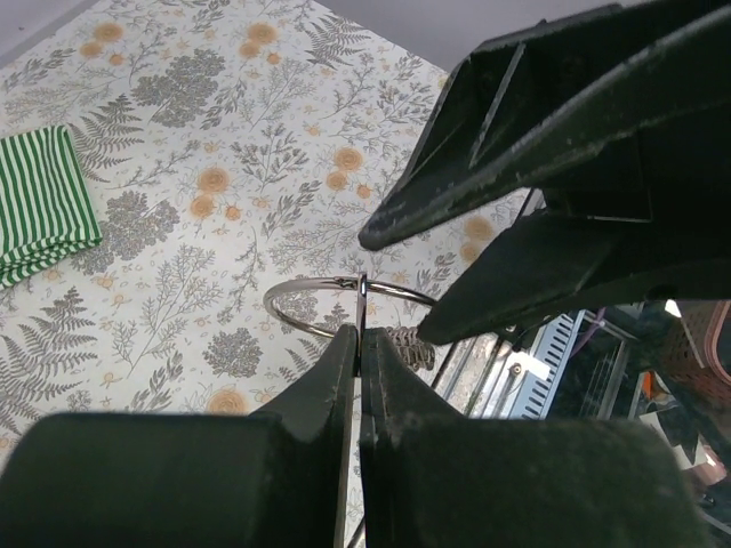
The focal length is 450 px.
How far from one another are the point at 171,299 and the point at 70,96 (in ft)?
1.099

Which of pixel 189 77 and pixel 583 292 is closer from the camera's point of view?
pixel 583 292

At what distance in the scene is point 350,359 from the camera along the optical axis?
4.28 inches

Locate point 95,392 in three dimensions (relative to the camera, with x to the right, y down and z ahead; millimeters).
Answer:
(-284, 117, 458)

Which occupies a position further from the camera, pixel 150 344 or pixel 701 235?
pixel 150 344

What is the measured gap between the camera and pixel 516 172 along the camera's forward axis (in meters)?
0.119

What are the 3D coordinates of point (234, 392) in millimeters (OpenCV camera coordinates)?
(-144, 121, 478)

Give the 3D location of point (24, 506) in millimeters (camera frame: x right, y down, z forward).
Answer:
(-23, 15, 29)

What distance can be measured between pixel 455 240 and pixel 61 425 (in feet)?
1.906

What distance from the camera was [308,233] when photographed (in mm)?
564

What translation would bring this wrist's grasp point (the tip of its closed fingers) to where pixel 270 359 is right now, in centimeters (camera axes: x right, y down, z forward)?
(-10.6, 7.0, 34.8)

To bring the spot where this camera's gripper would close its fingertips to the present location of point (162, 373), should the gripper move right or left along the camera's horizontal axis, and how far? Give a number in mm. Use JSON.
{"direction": "left", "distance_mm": 217}

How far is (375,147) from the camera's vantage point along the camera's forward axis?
632mm

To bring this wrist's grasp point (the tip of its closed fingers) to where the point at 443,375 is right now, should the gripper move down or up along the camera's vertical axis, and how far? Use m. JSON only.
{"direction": "down", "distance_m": 0.093}

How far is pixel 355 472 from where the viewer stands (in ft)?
1.527

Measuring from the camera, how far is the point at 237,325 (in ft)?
1.659

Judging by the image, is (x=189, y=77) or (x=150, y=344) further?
(x=189, y=77)

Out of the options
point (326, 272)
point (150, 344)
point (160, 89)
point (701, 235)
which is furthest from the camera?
point (160, 89)

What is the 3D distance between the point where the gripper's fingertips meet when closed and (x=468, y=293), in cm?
4.6

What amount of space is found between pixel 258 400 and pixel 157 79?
47.5cm

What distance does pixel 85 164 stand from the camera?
0.556 m

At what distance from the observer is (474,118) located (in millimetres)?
155

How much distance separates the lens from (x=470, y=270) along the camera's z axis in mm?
175

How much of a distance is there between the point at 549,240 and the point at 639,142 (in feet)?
0.143

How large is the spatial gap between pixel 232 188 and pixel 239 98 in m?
0.153

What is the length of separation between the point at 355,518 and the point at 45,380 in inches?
13.81

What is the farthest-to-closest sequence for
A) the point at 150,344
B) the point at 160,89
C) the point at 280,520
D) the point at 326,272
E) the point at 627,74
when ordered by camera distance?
the point at 160,89
the point at 326,272
the point at 150,344
the point at 627,74
the point at 280,520
